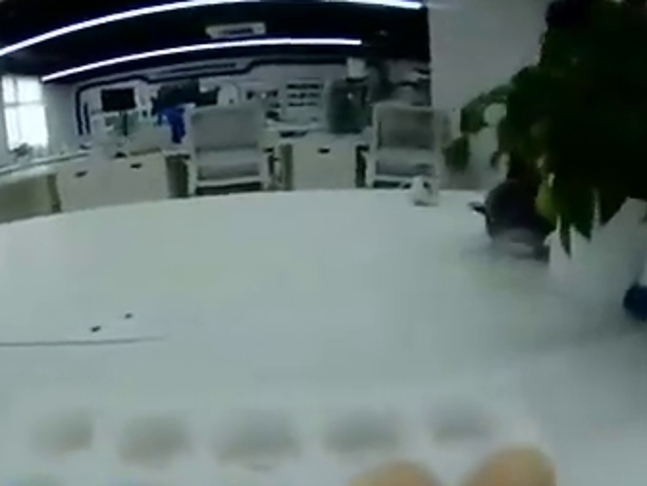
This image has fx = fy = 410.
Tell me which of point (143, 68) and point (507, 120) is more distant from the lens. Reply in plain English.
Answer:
I'd go with point (143, 68).
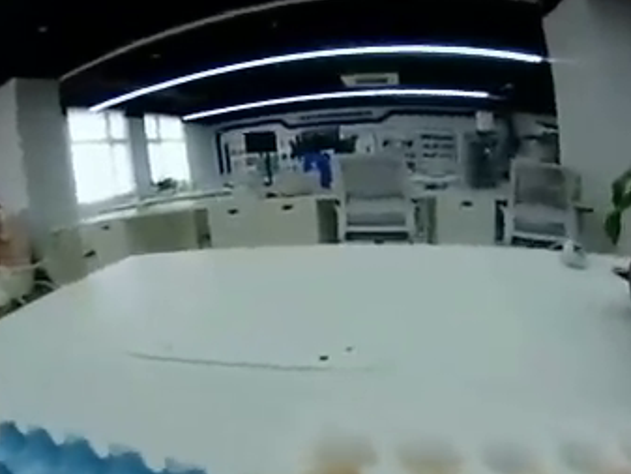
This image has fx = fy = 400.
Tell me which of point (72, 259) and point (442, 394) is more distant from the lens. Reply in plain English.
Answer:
I'd go with point (72, 259).
